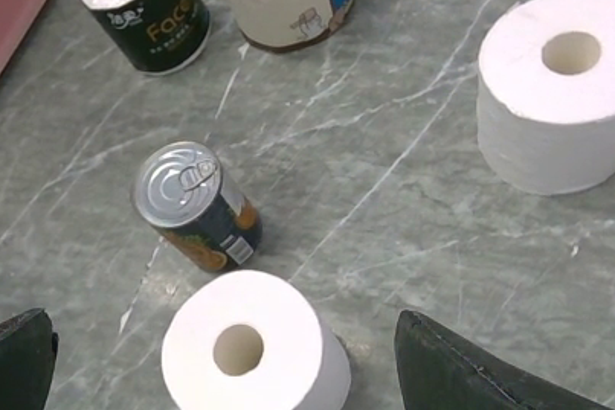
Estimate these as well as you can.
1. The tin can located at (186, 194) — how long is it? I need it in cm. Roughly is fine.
12 centimeters
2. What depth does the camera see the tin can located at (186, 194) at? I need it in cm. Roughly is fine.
45 centimeters
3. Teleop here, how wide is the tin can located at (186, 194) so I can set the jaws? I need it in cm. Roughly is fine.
7 centimeters
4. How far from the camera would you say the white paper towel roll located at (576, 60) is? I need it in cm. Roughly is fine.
41 centimeters
